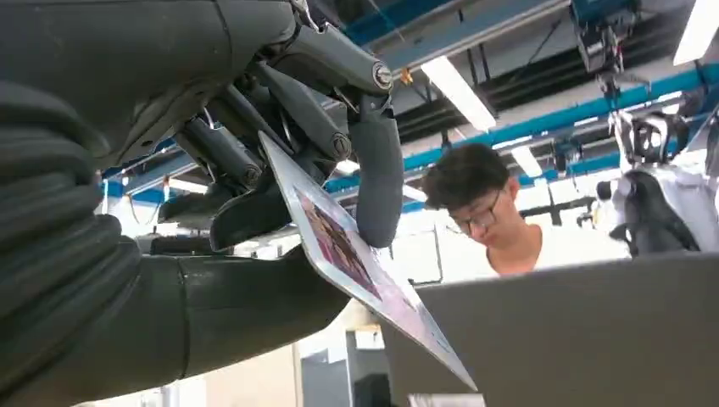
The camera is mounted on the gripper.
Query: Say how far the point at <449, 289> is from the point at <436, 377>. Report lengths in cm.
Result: 8.5 centimeters
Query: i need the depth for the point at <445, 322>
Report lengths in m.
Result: 0.344 meters
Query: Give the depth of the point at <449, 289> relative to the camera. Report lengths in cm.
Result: 34.9 centimeters
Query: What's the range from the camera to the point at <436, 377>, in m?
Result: 0.348 meters
